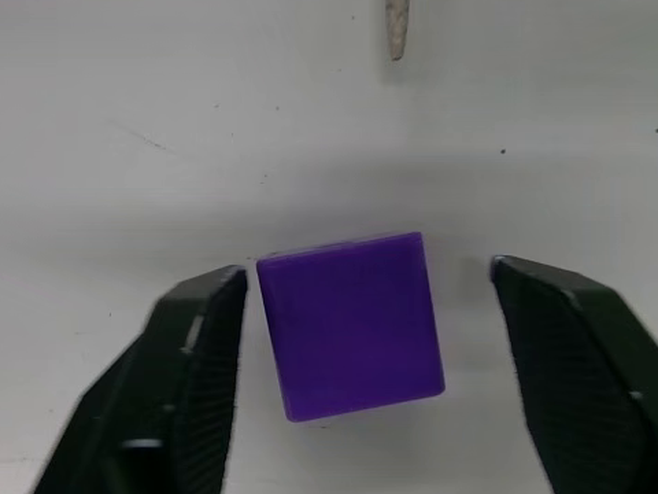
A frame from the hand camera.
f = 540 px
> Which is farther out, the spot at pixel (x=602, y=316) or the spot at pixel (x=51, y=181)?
The spot at pixel (x=51, y=181), it's more distant.
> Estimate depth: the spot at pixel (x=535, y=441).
It's 0.09 metres away.
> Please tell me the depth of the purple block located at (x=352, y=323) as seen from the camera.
The depth is 0.10 metres.
